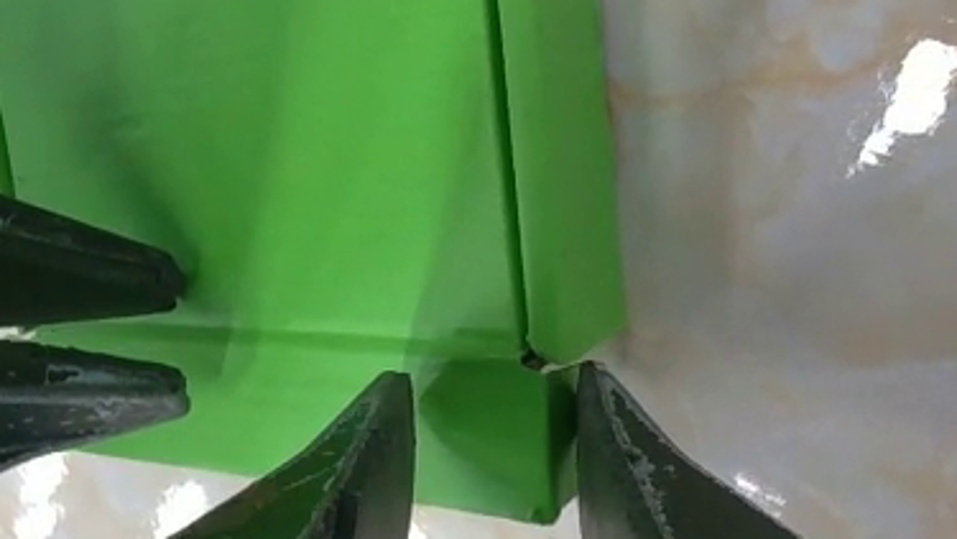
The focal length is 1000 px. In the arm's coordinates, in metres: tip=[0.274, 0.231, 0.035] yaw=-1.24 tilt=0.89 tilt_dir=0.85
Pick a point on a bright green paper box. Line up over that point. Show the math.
Bright green paper box: pixel (292, 57)
Where the gripper would land: (495, 392)
Error right in the picture ≈ -0.034 m
Error up in the picture ≈ 0.050 m
Picture right, in the arm's axes = (cos(yaw), sin(yaw)) = (cos(-1.24), sin(-1.24)) = (0.325, -0.946)
Picture up, in the arm's axes = (-sin(yaw), cos(yaw)) = (0.946, 0.325)
Move = error right × picture right + error up × picture up = -0.034 × (0.325, -0.946) + 0.050 × (0.946, 0.325) = (0.036, 0.048) m
Goal = tip + move = (0.274, 0.231) + (0.036, 0.048) = (0.310, 0.279) m
Distance to move = √(0.036² + 0.048²) = 0.060 m
Lined up already (within 0.02 m)? 0.060 ≥ 0.02, so no
